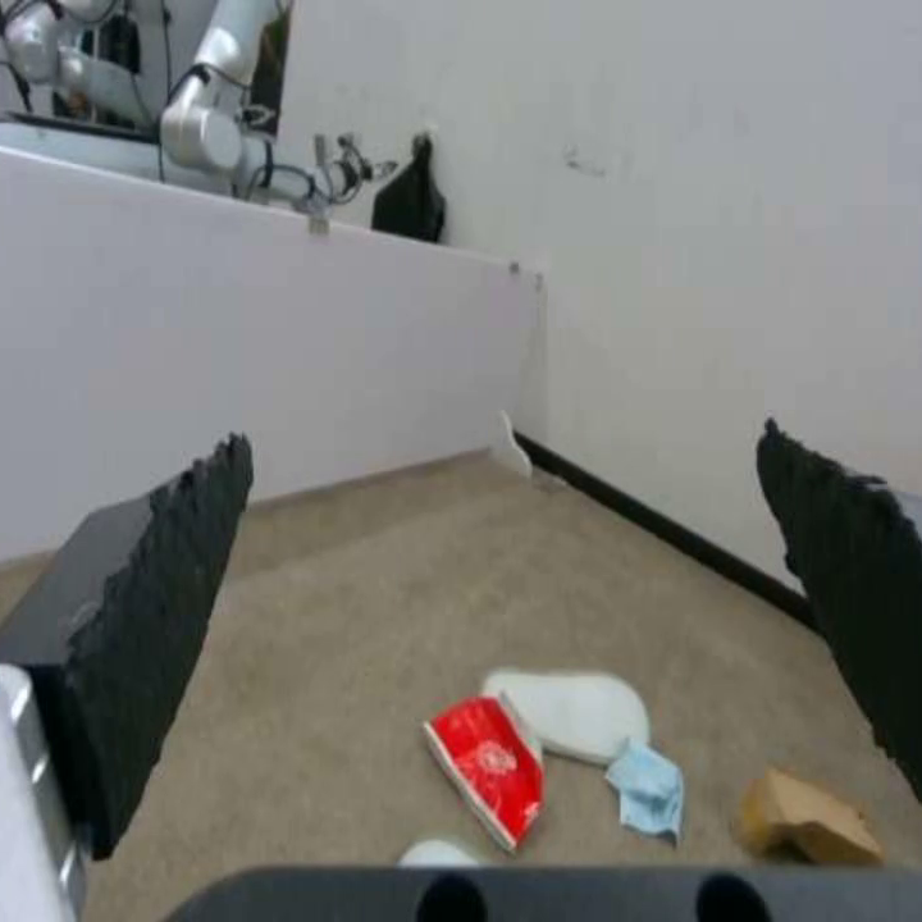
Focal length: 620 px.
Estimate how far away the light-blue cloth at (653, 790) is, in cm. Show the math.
Physical size ≈ 9.8 cm
Edge pixels: (608, 781), (683, 797)
Size in pixels = √((683 - 608)² + (797 - 781)²) = 77 px
Distance from the camera = focal length · physical size / size in pixels = 620 · 9.8 / 77 = 78.9 cm
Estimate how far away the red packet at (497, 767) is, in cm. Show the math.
Physical size ≈ 10.8 cm
Edge pixels: (460, 793), (538, 740)
Size in pixels = √((538 - 460)² + (793 - 740)²) = 94 px
Distance from the camera = focal length · physical size / size in pixels = 620 · 10.8 / 94 = 71.2 cm
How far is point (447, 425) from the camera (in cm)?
157.2
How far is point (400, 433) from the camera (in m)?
1.420
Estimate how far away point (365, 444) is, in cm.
133.3
